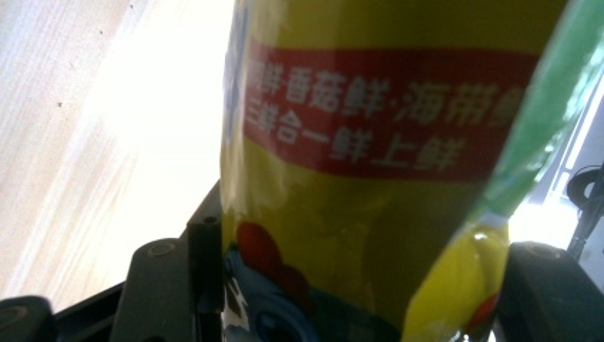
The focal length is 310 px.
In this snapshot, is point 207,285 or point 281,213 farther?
point 207,285

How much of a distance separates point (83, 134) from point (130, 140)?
4.6 cm

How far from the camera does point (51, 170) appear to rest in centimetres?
18.0

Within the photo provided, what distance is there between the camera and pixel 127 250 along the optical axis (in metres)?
0.293

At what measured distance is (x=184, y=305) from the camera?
58 mm

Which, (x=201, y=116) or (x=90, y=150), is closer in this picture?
(x=90, y=150)

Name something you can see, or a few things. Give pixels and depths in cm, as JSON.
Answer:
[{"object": "bag", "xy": [371, 143], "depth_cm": 4.8}]

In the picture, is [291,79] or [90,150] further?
[90,150]

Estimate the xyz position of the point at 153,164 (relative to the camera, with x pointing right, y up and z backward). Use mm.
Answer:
(-136, 6, -282)

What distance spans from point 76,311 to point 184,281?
0.026m

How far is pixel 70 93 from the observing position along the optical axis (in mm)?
174

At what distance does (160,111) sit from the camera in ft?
0.867

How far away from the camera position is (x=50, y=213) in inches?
7.49

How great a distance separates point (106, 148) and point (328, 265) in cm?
21.7

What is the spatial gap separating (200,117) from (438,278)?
32.4 cm

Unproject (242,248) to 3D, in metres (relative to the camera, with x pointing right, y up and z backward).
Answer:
(-0.012, -0.017, -0.066)

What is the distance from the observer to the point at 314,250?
57 mm

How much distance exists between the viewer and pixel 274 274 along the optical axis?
6.2 cm
